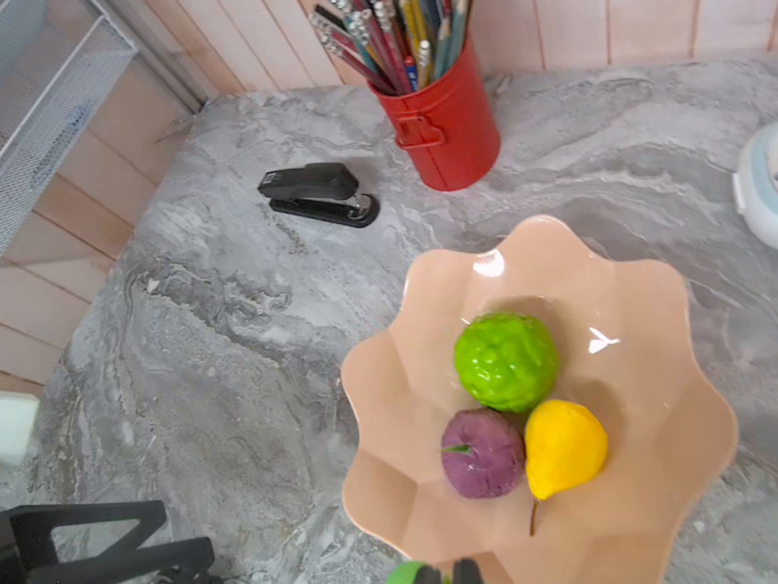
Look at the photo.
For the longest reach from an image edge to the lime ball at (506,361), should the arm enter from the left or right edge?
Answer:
left
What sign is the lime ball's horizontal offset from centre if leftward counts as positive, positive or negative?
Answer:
negative
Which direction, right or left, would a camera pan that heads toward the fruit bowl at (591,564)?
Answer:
right
